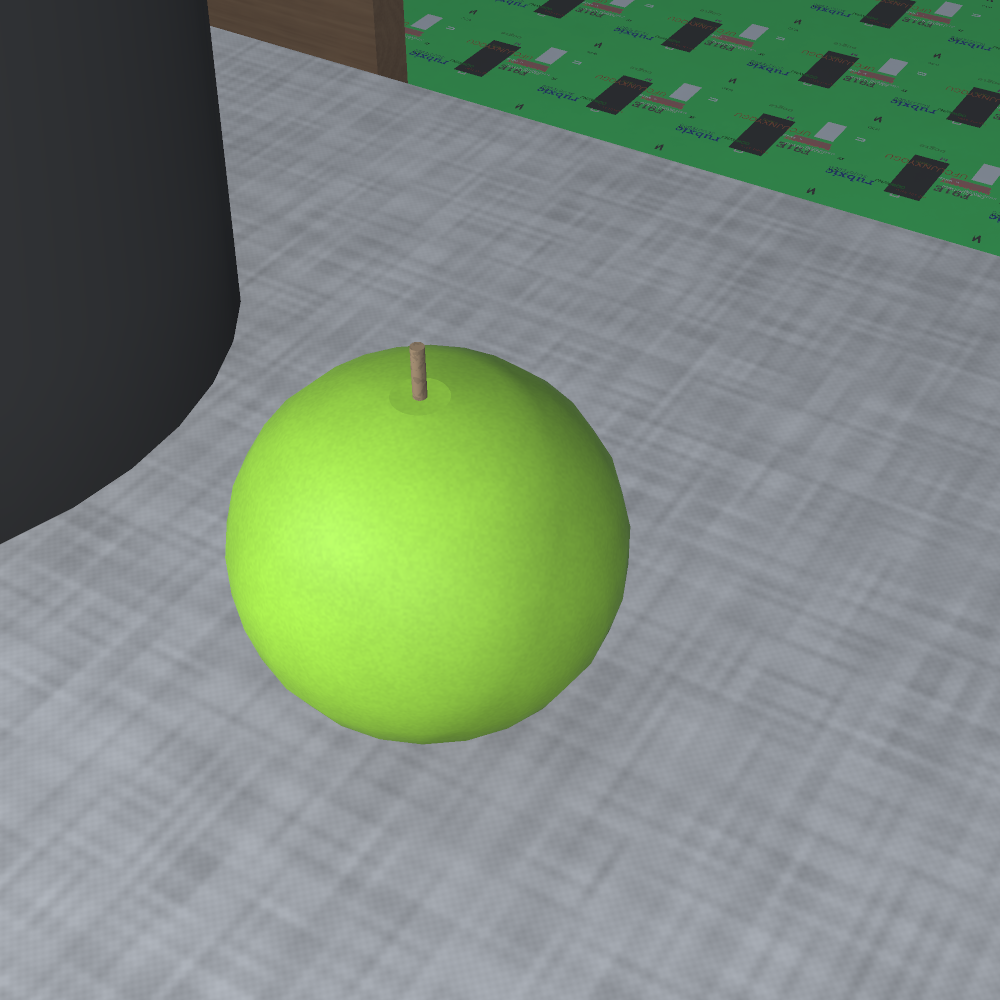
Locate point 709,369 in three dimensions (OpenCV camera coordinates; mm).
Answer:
(49, -31, 386)

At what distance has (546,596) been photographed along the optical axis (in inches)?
10.43

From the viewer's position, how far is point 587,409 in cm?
37.5

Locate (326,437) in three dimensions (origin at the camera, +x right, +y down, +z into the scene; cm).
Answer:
(-2.8, -1.0, 26.8)

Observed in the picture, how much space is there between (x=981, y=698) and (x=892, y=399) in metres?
0.091

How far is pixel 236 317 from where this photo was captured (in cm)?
40.2

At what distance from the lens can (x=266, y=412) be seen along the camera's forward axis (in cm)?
37.6

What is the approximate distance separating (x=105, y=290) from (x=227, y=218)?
63 millimetres

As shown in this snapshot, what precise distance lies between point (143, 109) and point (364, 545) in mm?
118

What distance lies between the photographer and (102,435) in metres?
0.349

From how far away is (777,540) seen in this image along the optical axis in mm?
341

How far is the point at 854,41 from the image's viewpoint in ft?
7.956

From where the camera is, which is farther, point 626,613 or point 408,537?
point 626,613

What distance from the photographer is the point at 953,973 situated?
0.264 metres

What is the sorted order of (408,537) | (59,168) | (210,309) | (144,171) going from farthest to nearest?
(210,309)
(144,171)
(59,168)
(408,537)

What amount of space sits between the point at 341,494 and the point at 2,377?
9.6cm

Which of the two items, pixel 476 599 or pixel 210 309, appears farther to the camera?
pixel 210 309

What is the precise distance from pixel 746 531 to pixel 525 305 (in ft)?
0.313

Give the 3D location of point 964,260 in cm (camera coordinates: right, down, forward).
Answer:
(11.9, -6.1, 41.9)

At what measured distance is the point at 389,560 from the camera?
0.258 m

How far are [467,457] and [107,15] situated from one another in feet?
0.377

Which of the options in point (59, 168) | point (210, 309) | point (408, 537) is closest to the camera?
point (408, 537)
